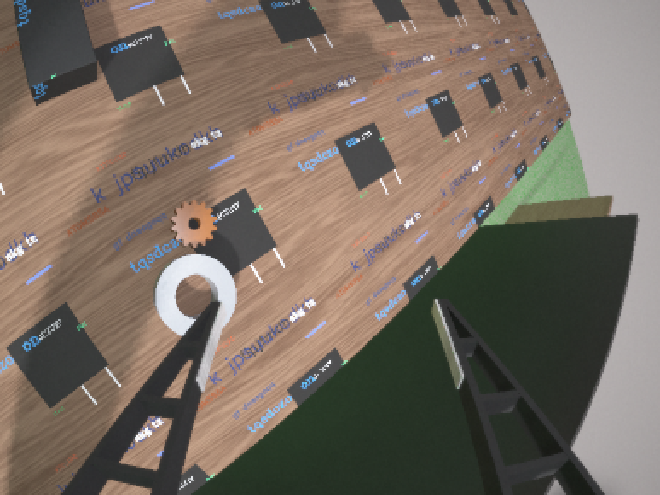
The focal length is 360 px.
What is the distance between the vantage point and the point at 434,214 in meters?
0.408

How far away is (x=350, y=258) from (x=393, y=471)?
42.8 cm

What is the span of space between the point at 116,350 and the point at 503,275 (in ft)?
3.068

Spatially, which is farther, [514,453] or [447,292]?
[447,292]

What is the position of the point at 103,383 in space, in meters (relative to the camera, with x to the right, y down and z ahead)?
(-0.164, 0.097, 0.209)

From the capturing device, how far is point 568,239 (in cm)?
87.7

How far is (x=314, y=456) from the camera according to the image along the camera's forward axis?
0.638 metres

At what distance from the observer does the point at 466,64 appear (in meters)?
0.479

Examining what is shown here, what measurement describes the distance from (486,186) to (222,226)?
1.258 ft

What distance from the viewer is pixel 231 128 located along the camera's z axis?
10.80 inches

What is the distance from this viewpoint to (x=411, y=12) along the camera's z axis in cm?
41.5

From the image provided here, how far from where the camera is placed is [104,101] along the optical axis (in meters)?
0.216

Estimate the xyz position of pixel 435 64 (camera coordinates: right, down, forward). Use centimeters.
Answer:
(14.6, -25.2, 43.3)

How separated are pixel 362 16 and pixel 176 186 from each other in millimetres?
298

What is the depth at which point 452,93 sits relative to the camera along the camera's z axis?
0.449 metres

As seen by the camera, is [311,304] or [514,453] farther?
[514,453]

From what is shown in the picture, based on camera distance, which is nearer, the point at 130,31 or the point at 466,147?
the point at 130,31

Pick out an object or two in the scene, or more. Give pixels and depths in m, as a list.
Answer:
- gear (202,221): 0.251 m
- box (55,40): 0.166 m
